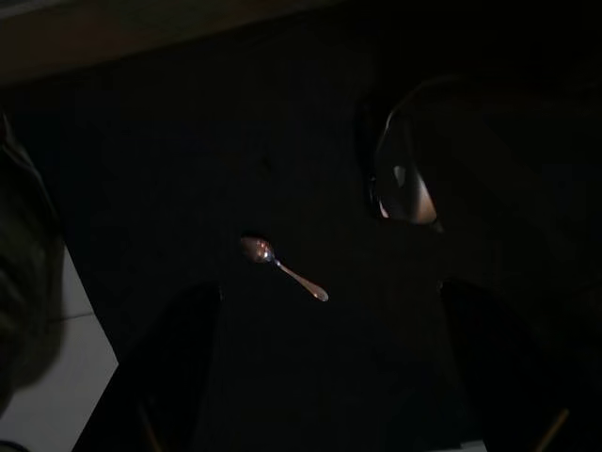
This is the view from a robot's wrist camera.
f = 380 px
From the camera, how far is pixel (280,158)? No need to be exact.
46cm
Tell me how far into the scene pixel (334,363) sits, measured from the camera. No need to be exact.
55cm
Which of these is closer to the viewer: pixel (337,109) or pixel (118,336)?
Pixel (337,109)
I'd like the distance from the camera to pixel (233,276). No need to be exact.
50cm
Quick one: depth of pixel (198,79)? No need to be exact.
43cm
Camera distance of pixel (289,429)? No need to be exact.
59cm
